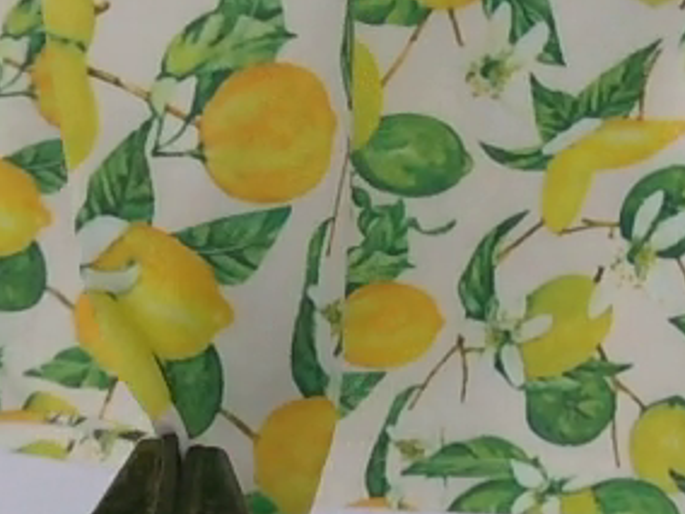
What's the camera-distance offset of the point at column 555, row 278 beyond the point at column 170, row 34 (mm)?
Approximately 43 mm.
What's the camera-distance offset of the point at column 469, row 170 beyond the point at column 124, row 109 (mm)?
Approximately 37 mm.
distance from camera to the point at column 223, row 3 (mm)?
Close to 181 mm.
